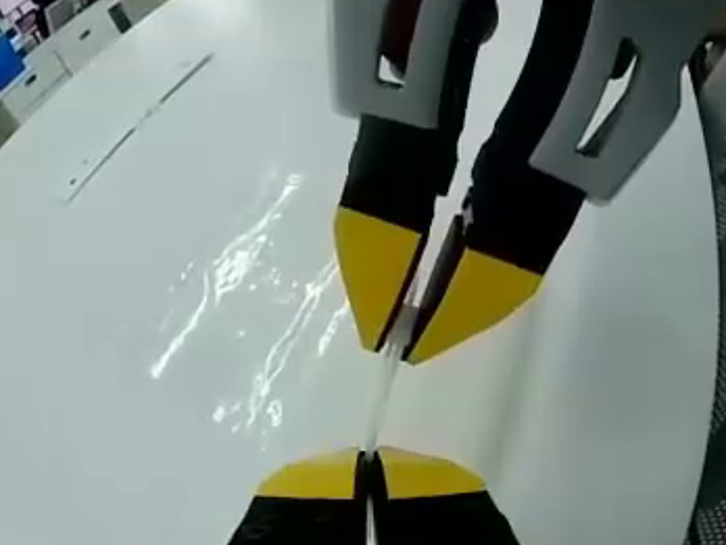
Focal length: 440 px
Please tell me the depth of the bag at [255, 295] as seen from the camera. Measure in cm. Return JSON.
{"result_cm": 27}

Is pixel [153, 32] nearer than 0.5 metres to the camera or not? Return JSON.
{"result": false}

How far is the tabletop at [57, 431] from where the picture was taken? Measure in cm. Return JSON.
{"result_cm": 25}

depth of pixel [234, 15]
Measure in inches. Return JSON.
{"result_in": 27}

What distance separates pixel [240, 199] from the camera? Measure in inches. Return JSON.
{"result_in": 13}

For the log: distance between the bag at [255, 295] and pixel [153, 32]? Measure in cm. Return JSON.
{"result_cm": 90}

